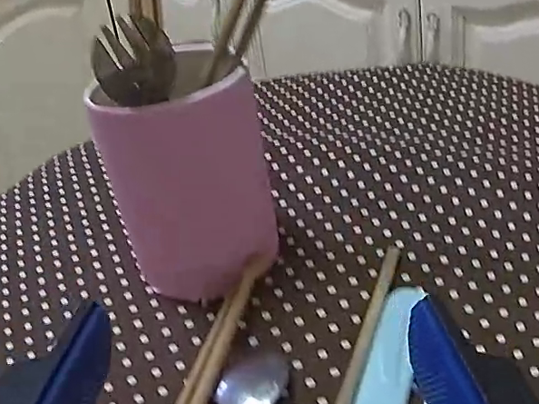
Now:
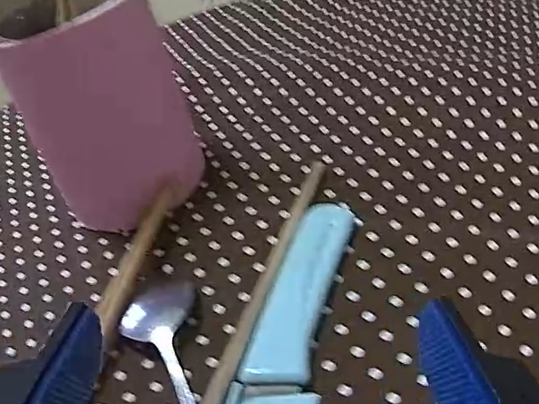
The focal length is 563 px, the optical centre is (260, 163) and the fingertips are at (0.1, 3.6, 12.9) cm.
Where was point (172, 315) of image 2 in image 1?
[269, 388]
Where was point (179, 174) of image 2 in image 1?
[261, 249]
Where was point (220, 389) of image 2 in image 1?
out of view
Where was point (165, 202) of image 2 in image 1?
[251, 277]
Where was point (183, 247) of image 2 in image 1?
[268, 321]
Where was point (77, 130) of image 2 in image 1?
[174, 202]
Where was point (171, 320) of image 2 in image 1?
[268, 393]
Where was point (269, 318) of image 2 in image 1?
[364, 392]
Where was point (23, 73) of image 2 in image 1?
[127, 139]
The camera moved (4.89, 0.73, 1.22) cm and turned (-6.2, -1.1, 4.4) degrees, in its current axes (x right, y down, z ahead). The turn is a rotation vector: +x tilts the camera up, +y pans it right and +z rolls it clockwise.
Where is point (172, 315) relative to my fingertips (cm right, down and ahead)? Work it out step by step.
In image 1: (269, 388)
Lens distortion: large, but it mostly cancels out here
With the camera's turn undone = (269, 388) rotated by (6.2, 1.1, -4.4) degrees = (294, 319)
Shift in x = 294 - 172 = 122 px
Pixels from centre = 294 - 260 = 34 px
Depth = (focal length × move right - pixels from centre × move ahead) / shift = (563 × 4.89 - 34 × 1.22) / 122 = (2753.07 - 41.48) / 122 = 2711.59 / 122 = 22.2 cm
Right of the camera ≈ -3.6 cm
Down from the camera ≈ 6.2 cm
From the fingertips = (right, down, depth) - fingertips = (-3.6, 6.2, 22.2) - (0.1, 3.6, 12.9) = (-3.7, 2.6, 9.3) cm
Between the fingers? no
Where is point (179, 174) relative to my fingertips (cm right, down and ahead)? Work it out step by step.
In image 1: (261, 249)
Lens distortion: small
With the camera's turn undone = (261, 249) rotated by (6.2, 1.1, -4.4) degrees = (276, 187)
Shift in x = 276 - 179 = 97 px
Pixels from centre = 276 - 260 = 16 px
Depth = (focal length × move right - pixels from centre × move ahead) / shift = (563 × 4.89 - 16 × 1.22) / 97 = (2753.07 - 19.52) / 97 = 2733.55 / 97 = 28.2 cm
Right of the camera = (x - centre x) × depth / focal length = (179 - 260) × 28.2 / 563 = -4.1 cm
Down from the camera = (y - centre y) × depth / focal length = (174 - 163) × 28.2 / 563 = 0.6 cm
From the fingertips = (right, down, depth) - fingertips = (-4.1, 0.6, 28.2) - (0.1, 3.6, 12.9) = (-4.2, -3.0, 15.3) cm
Between the fingers? no
